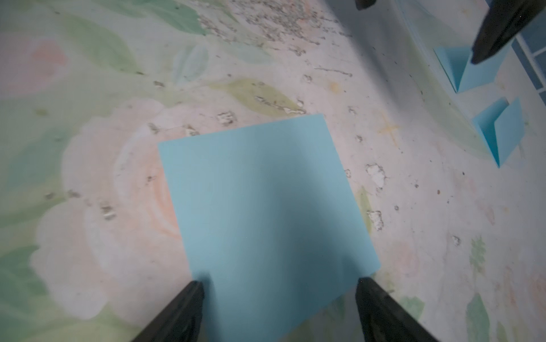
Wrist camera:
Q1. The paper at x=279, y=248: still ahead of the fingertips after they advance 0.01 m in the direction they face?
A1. yep

